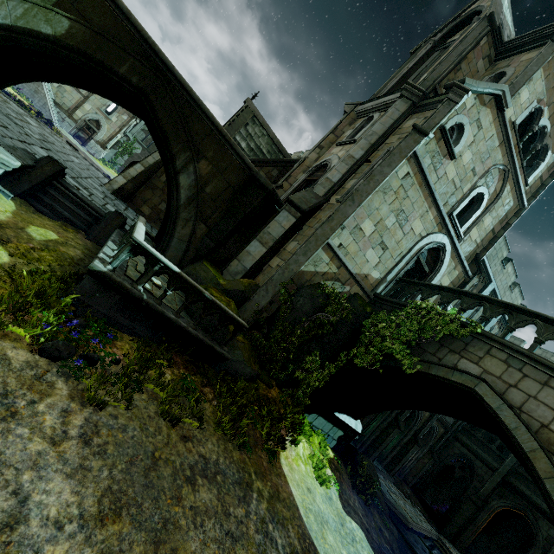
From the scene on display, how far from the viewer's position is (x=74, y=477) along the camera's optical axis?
346cm

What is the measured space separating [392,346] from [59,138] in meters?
21.1

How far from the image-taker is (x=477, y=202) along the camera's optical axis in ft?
41.9

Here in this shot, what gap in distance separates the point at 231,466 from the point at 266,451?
4.91 ft

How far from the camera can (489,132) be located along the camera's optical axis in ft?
37.4

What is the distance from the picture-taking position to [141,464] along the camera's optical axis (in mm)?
4234

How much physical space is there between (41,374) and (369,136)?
510 inches

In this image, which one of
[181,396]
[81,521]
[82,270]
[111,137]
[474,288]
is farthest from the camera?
[111,137]

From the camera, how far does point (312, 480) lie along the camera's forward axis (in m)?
8.15

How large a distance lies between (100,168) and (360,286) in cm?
3289

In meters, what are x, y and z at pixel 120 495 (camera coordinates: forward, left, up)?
(3.69, 2.08, -2.91)

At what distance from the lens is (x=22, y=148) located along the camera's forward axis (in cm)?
840

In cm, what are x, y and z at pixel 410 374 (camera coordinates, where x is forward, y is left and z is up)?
(852, -412, -300)

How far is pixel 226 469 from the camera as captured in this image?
17.9ft

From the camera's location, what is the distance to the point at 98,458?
384 centimetres

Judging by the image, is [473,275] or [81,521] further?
[473,275]

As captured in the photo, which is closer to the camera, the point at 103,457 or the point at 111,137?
the point at 103,457

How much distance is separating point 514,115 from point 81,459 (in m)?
17.5

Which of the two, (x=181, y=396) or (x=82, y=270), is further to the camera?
(x=82, y=270)

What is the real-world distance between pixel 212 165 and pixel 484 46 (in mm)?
14071

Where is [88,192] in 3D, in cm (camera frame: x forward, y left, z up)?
(1077, 732, 328)

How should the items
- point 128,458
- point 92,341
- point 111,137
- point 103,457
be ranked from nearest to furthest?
point 103,457
point 128,458
point 92,341
point 111,137

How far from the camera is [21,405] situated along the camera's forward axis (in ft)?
11.9
